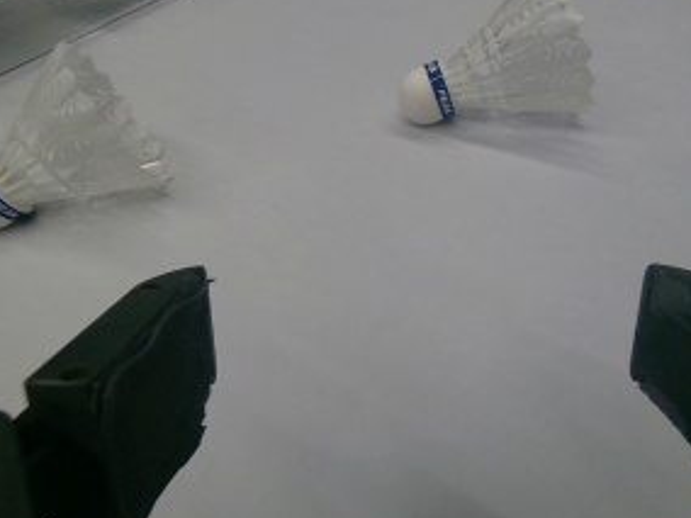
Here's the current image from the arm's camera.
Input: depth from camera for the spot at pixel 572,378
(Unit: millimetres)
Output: 150 millimetres
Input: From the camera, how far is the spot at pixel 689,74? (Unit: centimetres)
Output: 25.4 centimetres
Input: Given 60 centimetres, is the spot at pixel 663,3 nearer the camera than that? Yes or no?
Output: yes
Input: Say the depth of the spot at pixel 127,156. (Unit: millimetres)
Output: 217 millimetres
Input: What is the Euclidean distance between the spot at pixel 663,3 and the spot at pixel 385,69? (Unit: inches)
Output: 7.2 inches
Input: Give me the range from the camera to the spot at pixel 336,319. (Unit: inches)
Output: 6.9 inches
